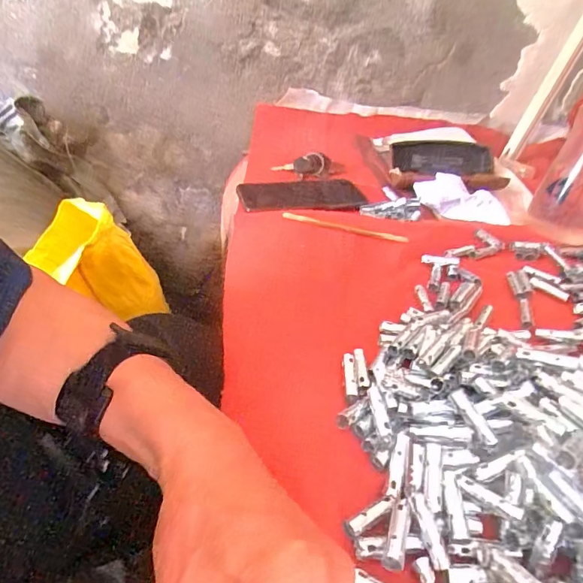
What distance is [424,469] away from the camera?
0.263 metres

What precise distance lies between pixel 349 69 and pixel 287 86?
0.369 feet

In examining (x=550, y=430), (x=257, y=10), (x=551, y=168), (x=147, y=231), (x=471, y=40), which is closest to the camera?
(x=550, y=430)

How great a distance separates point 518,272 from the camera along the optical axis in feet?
1.573

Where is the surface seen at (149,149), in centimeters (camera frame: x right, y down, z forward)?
(-25.2, -25.2, 75.6)

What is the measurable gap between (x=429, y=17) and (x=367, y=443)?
2.312 ft

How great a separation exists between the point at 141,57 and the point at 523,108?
0.660 m

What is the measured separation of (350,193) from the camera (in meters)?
0.590

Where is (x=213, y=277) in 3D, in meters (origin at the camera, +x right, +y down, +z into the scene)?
(-0.167, -0.030, 0.919)

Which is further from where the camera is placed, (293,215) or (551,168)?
(551,168)

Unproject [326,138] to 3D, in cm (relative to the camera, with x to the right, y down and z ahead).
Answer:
(6.3, -27.4, 76.6)

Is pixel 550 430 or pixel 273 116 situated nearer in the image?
pixel 550 430

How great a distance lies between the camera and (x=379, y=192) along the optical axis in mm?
635

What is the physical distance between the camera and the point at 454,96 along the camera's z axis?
0.770 metres

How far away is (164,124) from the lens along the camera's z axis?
736 mm

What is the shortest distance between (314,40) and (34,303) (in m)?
0.600

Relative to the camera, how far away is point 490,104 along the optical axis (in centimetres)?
77.7

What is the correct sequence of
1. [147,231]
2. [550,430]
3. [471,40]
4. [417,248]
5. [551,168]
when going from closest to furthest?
[550,430] < [417,248] < [551,168] < [471,40] < [147,231]

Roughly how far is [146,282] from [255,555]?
44.5 centimetres

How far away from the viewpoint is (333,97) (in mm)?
740

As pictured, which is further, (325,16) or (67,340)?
(325,16)

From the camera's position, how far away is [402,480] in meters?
0.266

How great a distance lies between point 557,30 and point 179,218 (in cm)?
74.0
